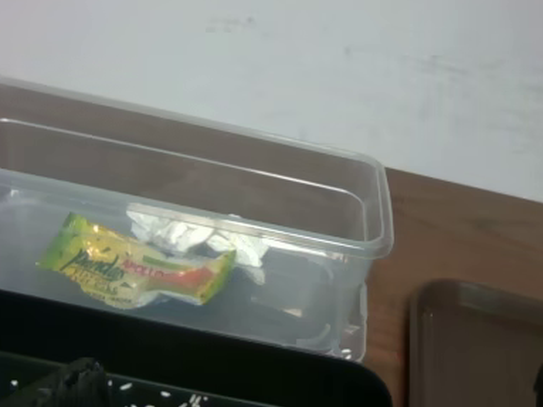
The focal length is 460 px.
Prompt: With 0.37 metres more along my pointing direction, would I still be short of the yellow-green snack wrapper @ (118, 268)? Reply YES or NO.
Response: NO.

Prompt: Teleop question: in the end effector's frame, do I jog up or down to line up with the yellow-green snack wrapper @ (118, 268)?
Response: Down.

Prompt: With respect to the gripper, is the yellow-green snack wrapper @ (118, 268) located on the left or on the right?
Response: left

